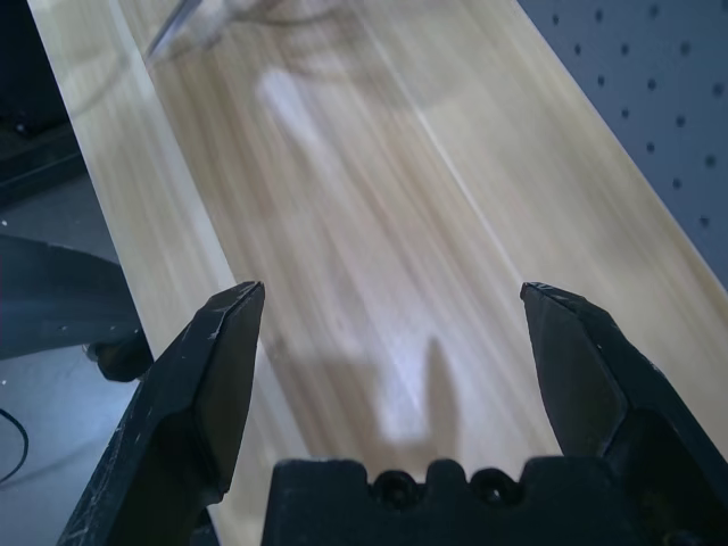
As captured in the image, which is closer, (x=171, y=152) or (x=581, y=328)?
(x=581, y=328)

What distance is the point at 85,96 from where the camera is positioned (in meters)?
0.27

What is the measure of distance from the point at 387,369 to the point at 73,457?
31.16 inches

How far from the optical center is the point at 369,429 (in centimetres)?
21.9

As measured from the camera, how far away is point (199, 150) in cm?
26.0

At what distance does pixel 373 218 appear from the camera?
251 mm

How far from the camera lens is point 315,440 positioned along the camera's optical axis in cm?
21.6

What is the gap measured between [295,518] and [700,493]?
5.9cm

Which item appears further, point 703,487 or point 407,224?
point 407,224

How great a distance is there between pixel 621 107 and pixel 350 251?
0.17m

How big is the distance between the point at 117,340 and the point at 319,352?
32.5cm

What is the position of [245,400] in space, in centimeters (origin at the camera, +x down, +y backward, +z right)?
(3.1, -10.5, -2.7)

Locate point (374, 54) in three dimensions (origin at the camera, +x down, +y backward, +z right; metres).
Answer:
(-0.136, -0.284, 0.009)

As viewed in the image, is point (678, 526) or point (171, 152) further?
point (171, 152)

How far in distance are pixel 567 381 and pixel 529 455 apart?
0.14m

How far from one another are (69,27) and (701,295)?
40.1cm

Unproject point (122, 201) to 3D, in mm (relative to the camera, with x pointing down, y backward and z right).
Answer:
(-38, -249, -132)

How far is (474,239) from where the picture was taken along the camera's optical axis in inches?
9.78

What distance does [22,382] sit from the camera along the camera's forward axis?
0.81 meters

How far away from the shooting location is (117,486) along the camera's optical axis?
6.3 cm

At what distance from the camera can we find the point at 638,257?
246mm

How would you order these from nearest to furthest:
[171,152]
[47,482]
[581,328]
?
[581,328]
[171,152]
[47,482]

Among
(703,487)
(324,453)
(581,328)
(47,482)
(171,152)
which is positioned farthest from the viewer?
(47,482)
